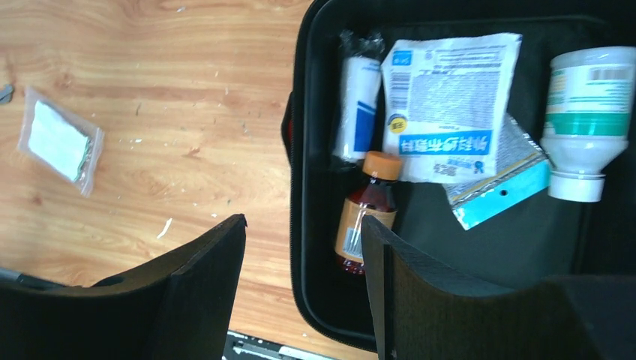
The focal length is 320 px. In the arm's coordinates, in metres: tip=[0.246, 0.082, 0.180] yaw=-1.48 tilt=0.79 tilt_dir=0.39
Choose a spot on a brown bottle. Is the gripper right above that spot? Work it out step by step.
Brown bottle: at (370, 200)
Going straight down, the gripper lands at: (353, 182)
Offset right in the picture ≈ 0.018 m
Offset up in the picture ≈ -0.011 m
Picture right, in the arm's axes = (cos(yaw), sin(yaw)) = (cos(-1.48), sin(-1.48)) = (0.091, -0.996)
Picture up, in the arm's axes = (-sin(yaw), cos(yaw)) = (0.996, 0.091)
Move = offset right * picture right + offset up * picture up = 0.018 * (0.091, -0.996) + (-0.011) * (0.996, 0.091) = (-0.009, -0.019) m
New position = tip + move = (0.246, 0.082) + (-0.009, -0.019) = (0.237, 0.063) m
Length of the move = sqrt((-0.009)^2 + (-0.019)^2) = 0.021 m
Lined up (within 0.02 m)? 0.021 >= 0.02, so no
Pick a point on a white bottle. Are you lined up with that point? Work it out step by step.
White bottle: at (590, 94)
Going straight down, the gripper lands at: (353, 182)
Offset right in the picture ≈ 0.157 m
Offset up in the picture ≈ 0.067 m
Picture right, in the arm's axes = (cos(yaw), sin(yaw)) = (cos(-1.48), sin(-1.48)) = (0.091, -0.996)
Picture up, in the arm's axes = (-sin(yaw), cos(yaw)) = (0.996, 0.091)
Move = offset right * picture right + offset up * picture up = 0.157 * (0.091, -0.996) + 0.067 * (0.996, 0.091) = (0.081, -0.150) m
New position = tip + move = (0.246, 0.082) + (0.081, -0.150) = (0.327, -0.068) m
Length of the move = sqrt(0.081^2 + (-0.150)^2) = 0.170 m
Lined up (within 0.02 m)? 0.170 >= 0.02, so no
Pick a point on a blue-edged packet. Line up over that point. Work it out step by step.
Blue-edged packet: at (482, 198)
Going straight down, the gripper lands at: (353, 182)
Offset right in the picture ≈ 0.105 m
Offset up in the picture ≈ -0.010 m
Picture right, in the arm's axes = (cos(yaw), sin(yaw)) = (cos(-1.48), sin(-1.48)) = (0.091, -0.996)
Picture up, in the arm's axes = (-sin(yaw), cos(yaw)) = (0.996, 0.091)
Move = offset right * picture right + offset up * picture up = 0.105 * (0.091, -0.996) + (-0.010) * (0.996, 0.091) = (0.000, -0.105) m
New position = tip + move = (0.246, 0.082) + (0.000, -0.105) = (0.246, -0.023) m
Length of the move = sqrt(0.000^2 + (-0.105)^2) = 0.105 m
Lined up before the move (within 0.02 m)? 0.105 >= 0.02, so no
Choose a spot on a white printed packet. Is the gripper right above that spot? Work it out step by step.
White printed packet: at (447, 75)
Going straight down, the gripper lands at: (353, 182)
Offset right in the picture ≈ 0.071 m
Offset up in the picture ≈ 0.083 m
Picture right, in the arm's axes = (cos(yaw), sin(yaw)) = (cos(-1.48), sin(-1.48)) = (0.091, -0.996)
Picture up, in the arm's axes = (-sin(yaw), cos(yaw)) = (0.996, 0.091)
Move = offset right * picture right + offset up * picture up = 0.071 * (0.091, -0.996) + 0.083 * (0.996, 0.091) = (0.089, -0.063) m
New position = tip + move = (0.246, 0.082) + (0.089, -0.063) = (0.335, 0.019) m
Length of the move = sqrt(0.089^2 + (-0.063)^2) = 0.109 m
Lined up (within 0.02 m)? 0.109 >= 0.02, so no
